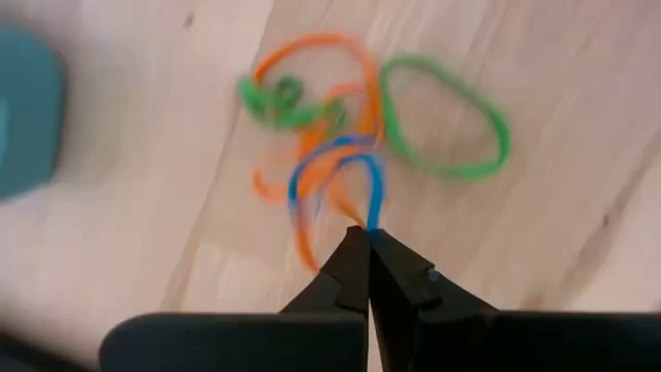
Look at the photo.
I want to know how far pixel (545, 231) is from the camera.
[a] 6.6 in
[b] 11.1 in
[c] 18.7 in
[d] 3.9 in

[a] 6.6 in

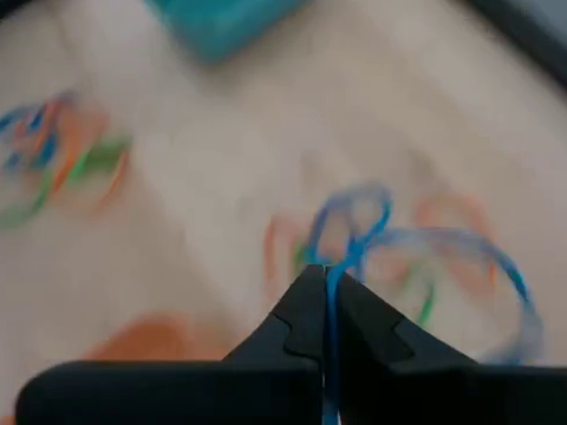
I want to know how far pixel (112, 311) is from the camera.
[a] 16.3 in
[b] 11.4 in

[b] 11.4 in

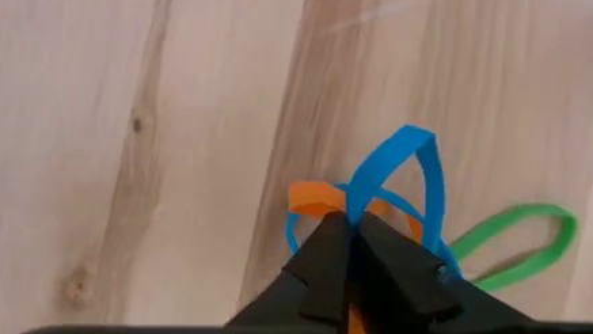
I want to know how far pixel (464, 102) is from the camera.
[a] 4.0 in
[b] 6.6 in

[b] 6.6 in

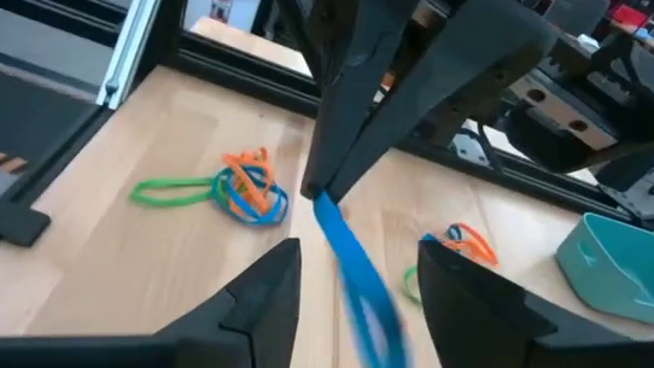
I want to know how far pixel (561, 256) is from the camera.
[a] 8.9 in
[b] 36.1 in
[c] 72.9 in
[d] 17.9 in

[d] 17.9 in

